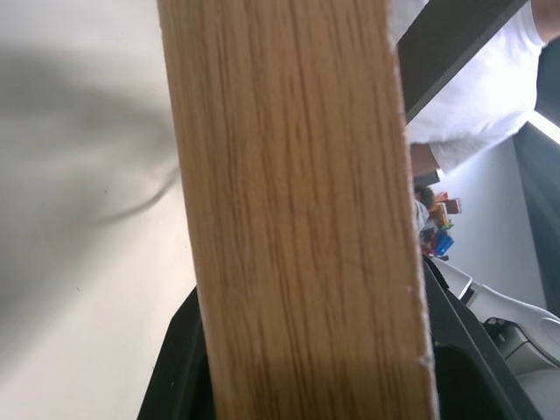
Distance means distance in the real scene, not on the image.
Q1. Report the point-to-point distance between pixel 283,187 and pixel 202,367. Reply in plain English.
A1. Somewhere around 1.5 inches.

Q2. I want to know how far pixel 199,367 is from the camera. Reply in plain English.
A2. 2.5 inches from the camera.

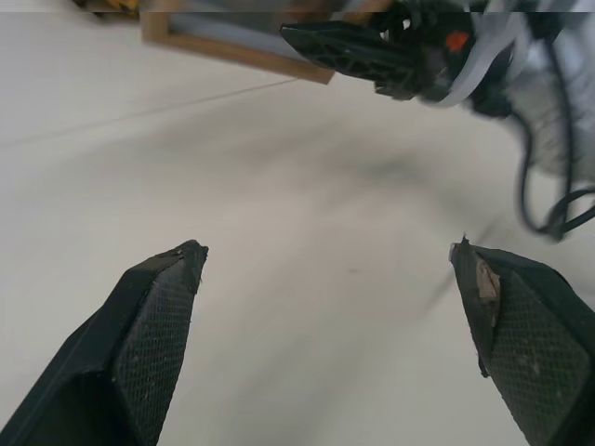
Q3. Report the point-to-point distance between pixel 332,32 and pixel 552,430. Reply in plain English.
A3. Somewhere around 7.2 inches.

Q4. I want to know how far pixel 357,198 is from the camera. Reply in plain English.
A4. 11.6 inches from the camera.

